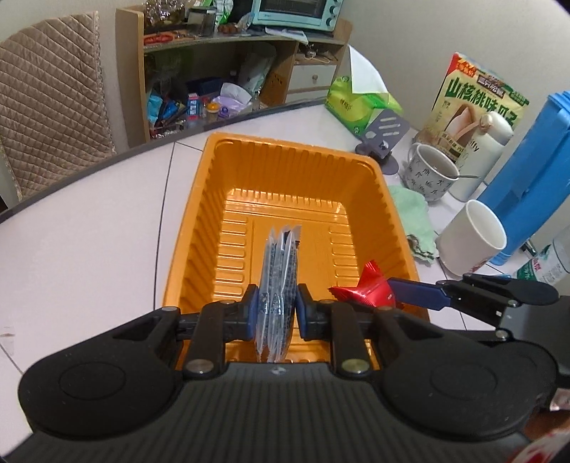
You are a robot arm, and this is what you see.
1. The red snack at (367, 288) nearer to the lens than the orange plastic tray at (377, 199)?
yes
2. What is the depth value of the surface at (192, 41)?
I'd estimate 607 mm.
3. is the snack box at (477, 103) further away than 640 mm from cam
no
4. For the surface at (476, 302) and the surface at (117, 115), whose distance to the camera is larger?
The surface at (117, 115), by depth.
